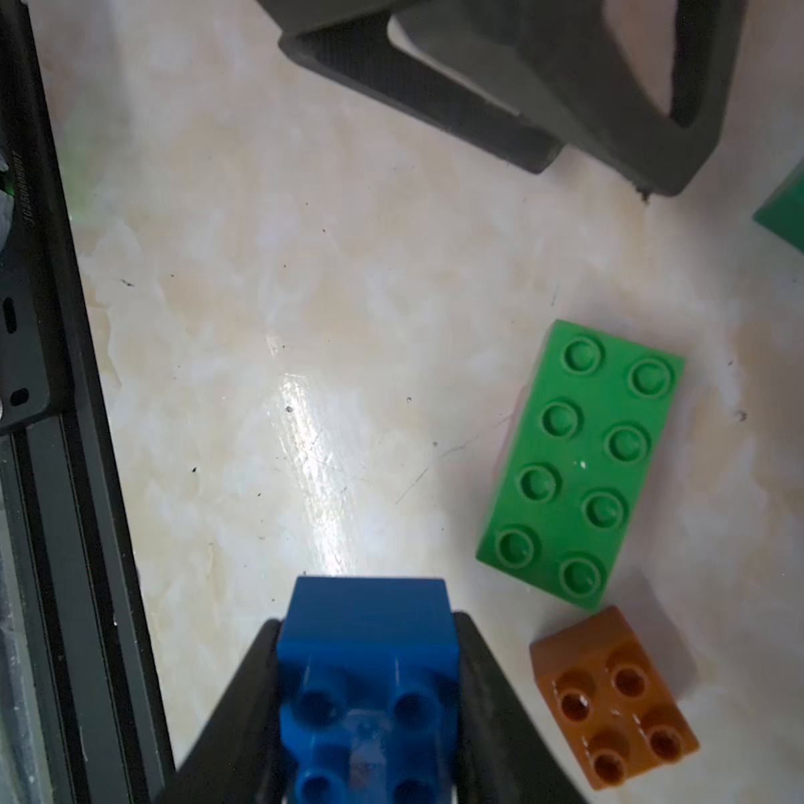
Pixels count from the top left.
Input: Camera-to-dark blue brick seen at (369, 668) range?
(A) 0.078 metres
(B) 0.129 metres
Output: (A) 0.078 metres
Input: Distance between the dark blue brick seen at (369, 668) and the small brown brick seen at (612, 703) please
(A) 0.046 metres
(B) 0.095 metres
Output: (B) 0.095 metres
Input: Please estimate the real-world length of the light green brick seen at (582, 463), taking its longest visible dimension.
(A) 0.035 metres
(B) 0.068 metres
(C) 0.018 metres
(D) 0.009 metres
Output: (B) 0.068 metres
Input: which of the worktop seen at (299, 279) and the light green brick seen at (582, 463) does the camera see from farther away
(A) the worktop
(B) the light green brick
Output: (A) the worktop
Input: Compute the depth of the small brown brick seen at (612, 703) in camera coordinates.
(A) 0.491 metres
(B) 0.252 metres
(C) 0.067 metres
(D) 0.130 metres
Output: (D) 0.130 metres
